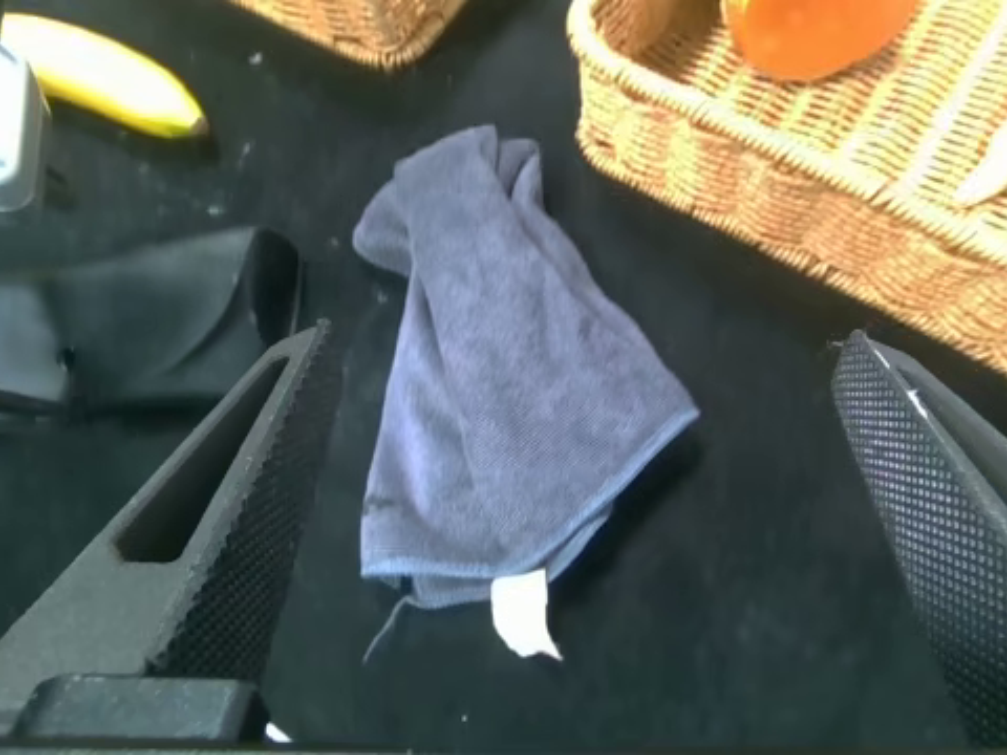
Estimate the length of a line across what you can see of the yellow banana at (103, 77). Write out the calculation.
Physical span ≈ 3.6 cm
Endpoints: (91, 110), (117, 42)
Span in the image = √((117 - 91)² + (110 - 42)²) = 73 px
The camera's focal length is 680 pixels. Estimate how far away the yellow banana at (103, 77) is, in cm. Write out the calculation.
Depth = focal length · physical span / span in the image = 680 · 3.6 / 73 = 33.5 cm
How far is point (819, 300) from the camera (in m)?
0.283
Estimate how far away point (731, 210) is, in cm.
28.3
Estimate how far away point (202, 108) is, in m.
0.353
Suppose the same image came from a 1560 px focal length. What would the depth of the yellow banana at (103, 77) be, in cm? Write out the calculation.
Depth = focal length · physical span / span in the image = 1560 · 3.6 / 73 = 76.9 cm
